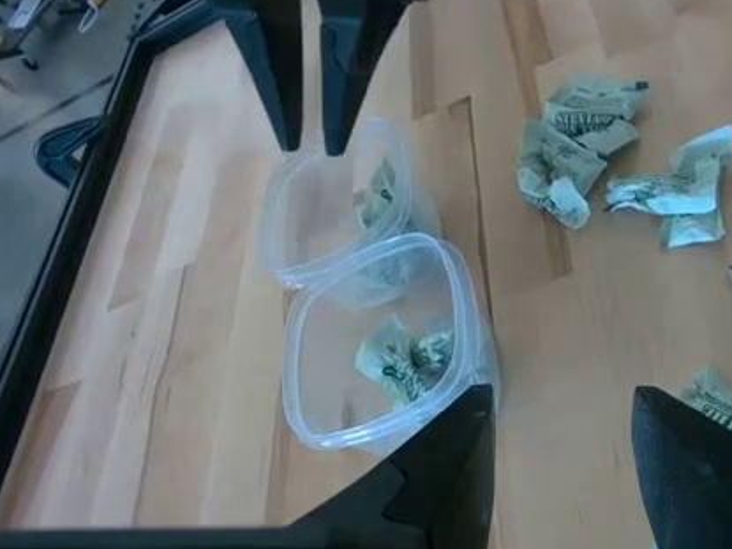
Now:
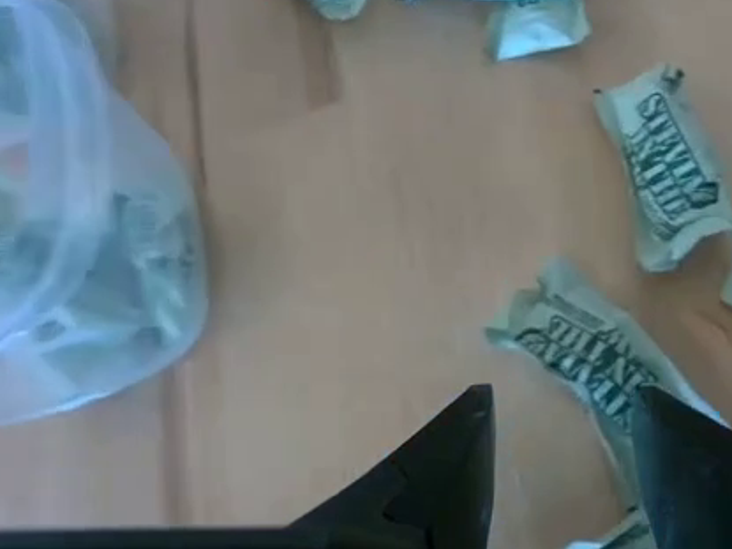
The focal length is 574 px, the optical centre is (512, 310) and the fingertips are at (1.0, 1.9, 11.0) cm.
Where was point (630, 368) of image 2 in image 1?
out of view
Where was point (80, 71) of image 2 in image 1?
[462, 281]
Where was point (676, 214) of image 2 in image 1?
out of view
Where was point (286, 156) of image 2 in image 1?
[540, 307]
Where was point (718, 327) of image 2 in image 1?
out of view
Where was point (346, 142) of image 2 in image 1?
[576, 299]
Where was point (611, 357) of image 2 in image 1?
out of view
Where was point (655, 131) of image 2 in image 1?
out of view
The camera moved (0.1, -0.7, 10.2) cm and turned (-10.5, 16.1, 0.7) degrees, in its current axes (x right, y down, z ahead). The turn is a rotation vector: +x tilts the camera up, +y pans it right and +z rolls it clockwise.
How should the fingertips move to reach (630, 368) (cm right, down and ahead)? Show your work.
Same point in image 1: out of view, so can't triangulate
Depth ≈ 11.8 cm
Right of the camera = (x − centre x) × depth / focal length = (630 − 512) × 11.8 / 574 = 2.4 cm
Down from the camera = (y − centre y) × depth / focal length = (368 − 310) × 11.8 / 574 = 1.2 cm
From the fingertips = (right, down, depth) − fingertips = (2.4, 1.2, 11.8) − (1.0, 1.9, 11.0) = (1.4, -0.7, 0.8) cm
Would the fingertips close on that exact spot? maybe
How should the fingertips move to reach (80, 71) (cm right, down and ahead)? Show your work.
Same point in image 1: (462, 281)
Lens distortion: small
With the camera's turn undone = (462, 281) rotated by (10.5, -16.1, -0.7) degrees = (285, 169)
Shift in x = 285 − 80 = 205 px
Pixels from centre = 285 − 512 = -227 px
Depth = (focal length × move right − pixels from centre × move ahead) / shift = (574 × 0.1 − (-227) × 10.2) / 205 = (57.4 − (-2315.4)) / 205 = 2372.8 / 205 = 11.6 cm
Right of the camera ≈ -8.9 cm
Down from the camera ≈ -4.9 cm
From the fingertips = (right, down, depth) − fingertips = (-8.9, -4.9, 11.6) − (1.0, 1.9, 11.0) = (-9.9, -6.8, 0.6) cm
Would the fingertips close on that exact spot? no
